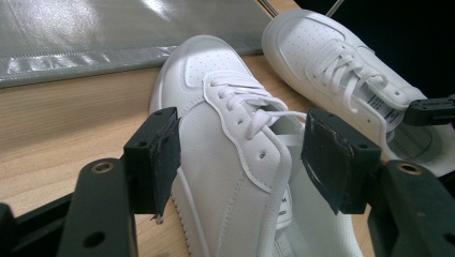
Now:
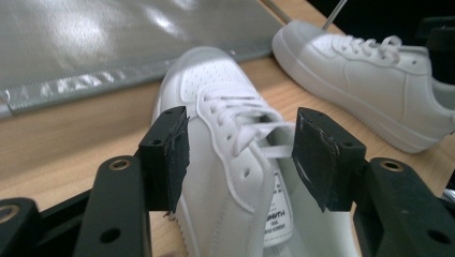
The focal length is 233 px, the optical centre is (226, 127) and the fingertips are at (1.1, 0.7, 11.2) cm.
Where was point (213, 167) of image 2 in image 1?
[223, 150]
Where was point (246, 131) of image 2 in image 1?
[260, 115]
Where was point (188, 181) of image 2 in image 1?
[192, 165]
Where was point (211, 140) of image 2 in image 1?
[221, 124]
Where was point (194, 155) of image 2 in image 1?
[201, 140]
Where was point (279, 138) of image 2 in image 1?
[285, 128]
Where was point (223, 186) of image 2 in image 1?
[236, 168]
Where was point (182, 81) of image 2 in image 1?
[187, 67]
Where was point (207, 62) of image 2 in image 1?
[211, 50]
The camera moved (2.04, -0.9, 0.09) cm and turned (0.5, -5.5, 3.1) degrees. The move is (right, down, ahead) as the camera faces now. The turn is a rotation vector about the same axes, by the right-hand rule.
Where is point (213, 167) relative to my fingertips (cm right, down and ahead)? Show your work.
In image 1: (223, 150)
Lens distortion: small
With the camera's turn undone = (223, 150) rotated by (-0.5, 5.5, -3.1) degrees = (247, 152)
Parallax in x = 247 - 213 = 34 px
Pixels from centre = 247 - 226 = 21 px
Depth = (focal length * move right - pixels from centre * move ahead) / parallax = (233 * 2.04 - 21 * 0.09) / 34 = (475.32 - 1.89) / 34 = 473.43 / 34 = 13.9 cm
Right of the camera = (x - centre x) * depth / focal length = (213 - 226) * 13.9 / 233 = -0.8 cm
Down from the camera = (y - centre y) * depth / focal length = (167 - 127) * 13.9 / 233 = 2.4 cm
From the fingertips = (right, down, depth) - fingertips = (-0.8, 2.4, 13.9) - (1.1, 0.7, 11.2) = (-1.9, 1.7, 2.7) cm
Between the fingers? no
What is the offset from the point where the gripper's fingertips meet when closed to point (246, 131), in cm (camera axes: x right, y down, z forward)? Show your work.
In image 1: (260, 115)
Lens distortion: small
With the camera's turn undone = (260, 115) rotated by (-0.5, 5.5, -3.1) degrees = (283, 114)
Parallax in x = 283 - 246 = 37 px
Pixels from centre = 283 - 226 = 57 px
Depth = (focal length * move right - pixels from centre * move ahead) / parallax = (233 * 2.04 - 57 * 0.09) / 37 = (475.32 - 5.13) / 37 = 470.19 / 37 = 12.7 cm
Right of the camera = (x - centre x) * depth / focal length = (246 - 226) * 12.7 / 233 = 1.1 cm
Down from the camera = (y - centre y) * depth / focal length = (131 - 127) * 12.7 / 233 = 0.2 cm
From the fingertips = (right, down, depth) - fingertips = (1.1, 0.2, 12.7) - (1.1, 0.7, 11.2) = (0.0, -0.5, 1.5) cm
Between the fingers? no
